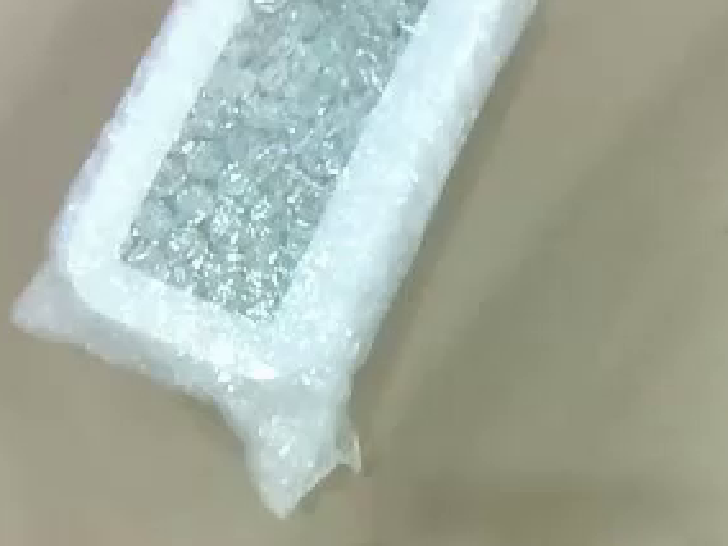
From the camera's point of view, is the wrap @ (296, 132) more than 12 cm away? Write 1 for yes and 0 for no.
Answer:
1
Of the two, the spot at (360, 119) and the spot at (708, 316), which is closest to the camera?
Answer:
spot at (360, 119)
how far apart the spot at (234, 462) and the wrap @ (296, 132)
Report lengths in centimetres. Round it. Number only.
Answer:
10
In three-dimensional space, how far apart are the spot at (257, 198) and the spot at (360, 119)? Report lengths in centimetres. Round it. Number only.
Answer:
3
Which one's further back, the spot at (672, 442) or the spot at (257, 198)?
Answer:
spot at (672, 442)
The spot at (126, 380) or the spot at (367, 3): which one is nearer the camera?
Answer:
spot at (367, 3)
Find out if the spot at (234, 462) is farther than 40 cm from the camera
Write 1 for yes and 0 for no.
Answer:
0
